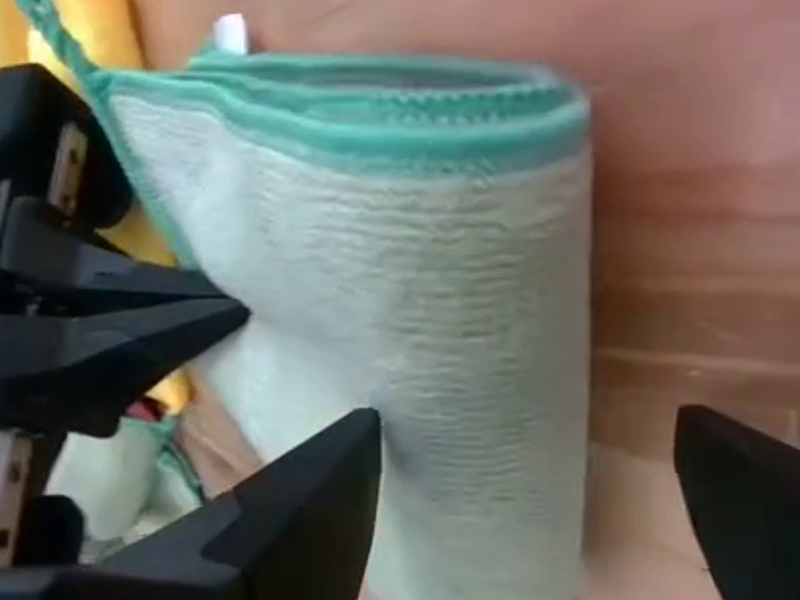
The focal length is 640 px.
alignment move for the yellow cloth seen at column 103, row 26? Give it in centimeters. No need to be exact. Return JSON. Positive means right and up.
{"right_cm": -15, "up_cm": 8}
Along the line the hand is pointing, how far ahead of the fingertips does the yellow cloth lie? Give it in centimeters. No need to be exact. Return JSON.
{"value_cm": 17}
